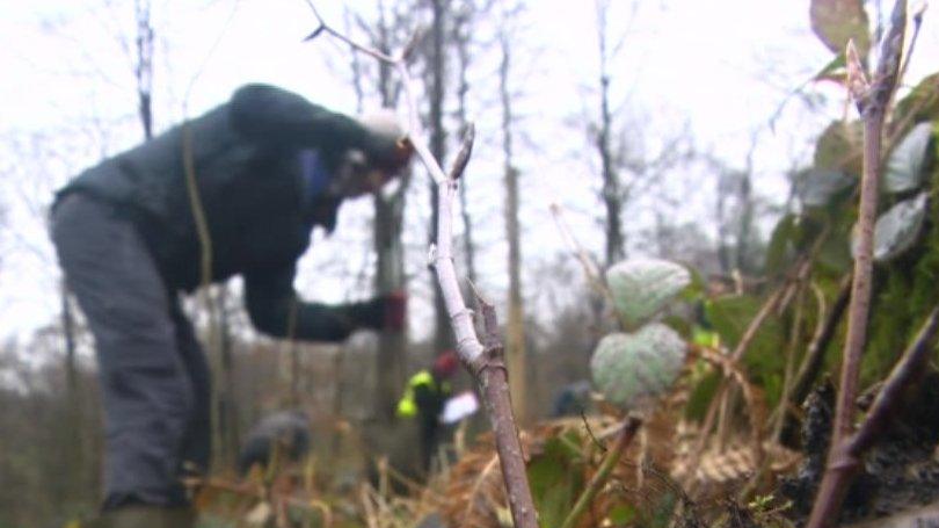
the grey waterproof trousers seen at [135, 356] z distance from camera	336 cm
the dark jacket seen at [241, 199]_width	65 cm
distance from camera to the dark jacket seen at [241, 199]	347 cm
